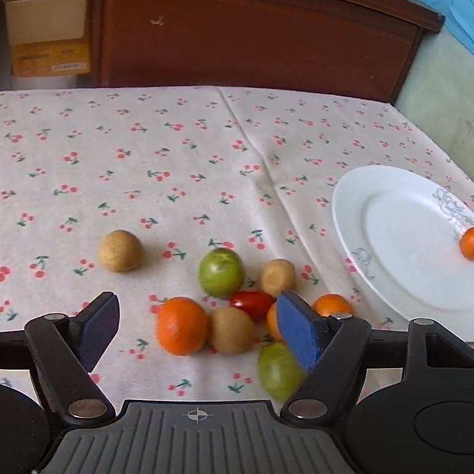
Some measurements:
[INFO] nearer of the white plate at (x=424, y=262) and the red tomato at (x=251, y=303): red tomato
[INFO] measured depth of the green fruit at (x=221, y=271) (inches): 9
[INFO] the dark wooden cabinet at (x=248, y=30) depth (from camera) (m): 0.41
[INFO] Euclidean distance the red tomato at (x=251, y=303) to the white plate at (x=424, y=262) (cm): 17
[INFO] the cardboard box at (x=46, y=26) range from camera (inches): 18
